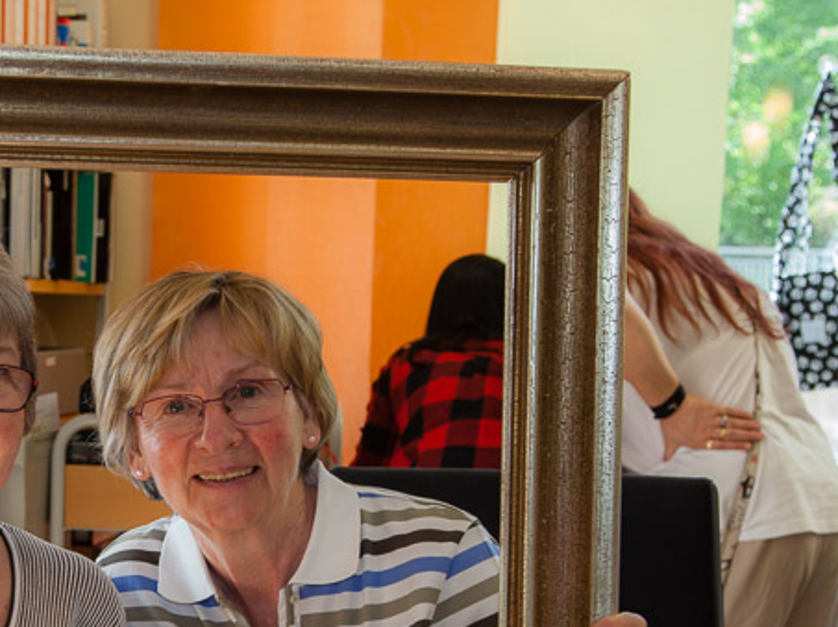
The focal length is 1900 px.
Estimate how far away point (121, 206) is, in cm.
127.8
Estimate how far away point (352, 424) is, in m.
1.380
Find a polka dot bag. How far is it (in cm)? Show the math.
Location: (818, 289)
Endpoints: (822, 78), (822, 385)
Span in the image = 385 - 78 = 307 px
Physical span ≈ 68.0 cm
Distance from the camera = focal length × physical span / span in the image = 1900 × 68.0 / 307 = 420.8 cm
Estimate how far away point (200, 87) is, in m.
1.286
